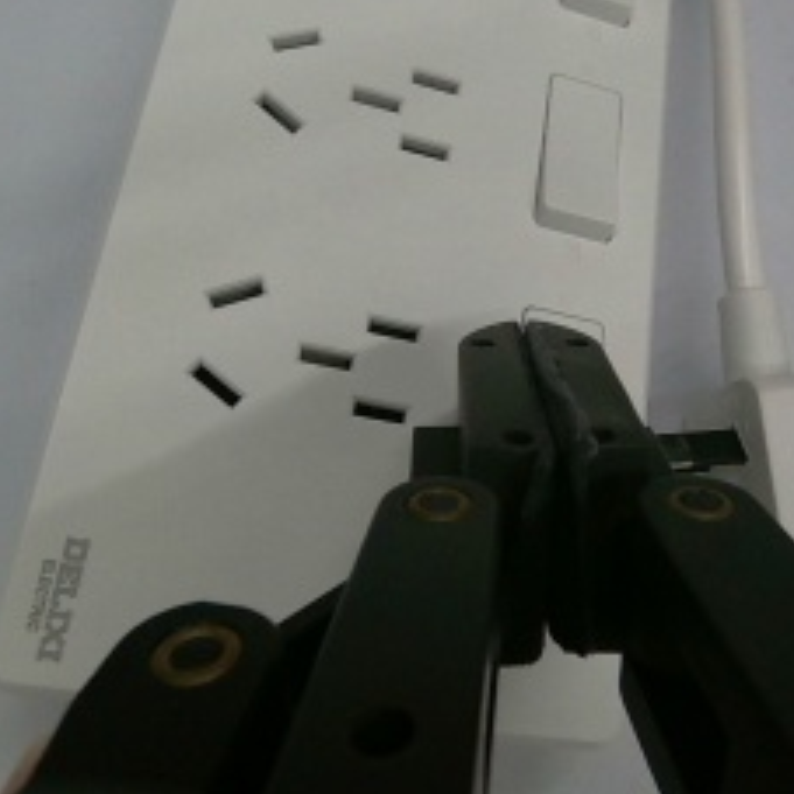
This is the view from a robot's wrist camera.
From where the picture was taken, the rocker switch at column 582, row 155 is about 128 millimeters away.
